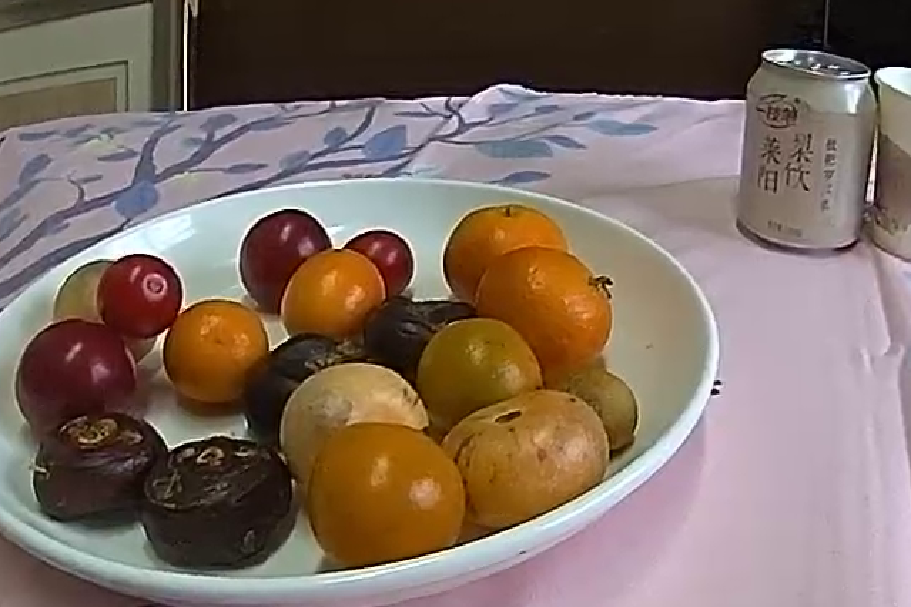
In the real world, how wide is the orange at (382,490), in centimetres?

approximately 3.7 cm

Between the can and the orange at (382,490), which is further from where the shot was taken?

the can

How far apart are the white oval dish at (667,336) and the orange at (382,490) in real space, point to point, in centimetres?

approximately 13.5 cm

